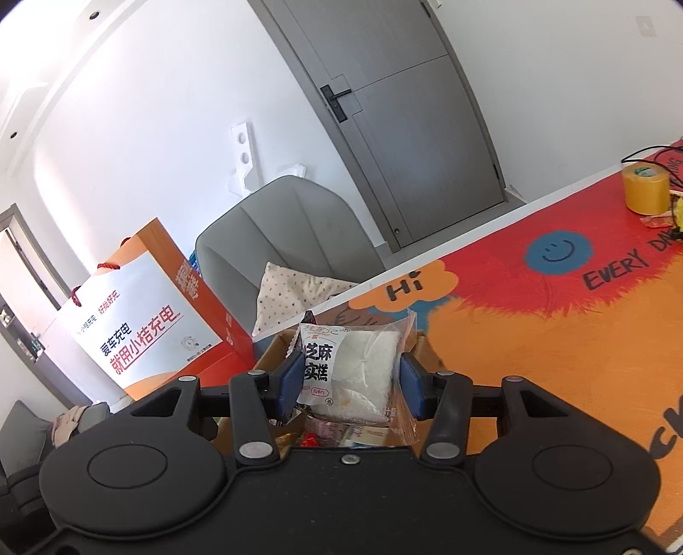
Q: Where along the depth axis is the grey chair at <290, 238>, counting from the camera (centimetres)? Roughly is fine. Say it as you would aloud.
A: Ninety centimetres
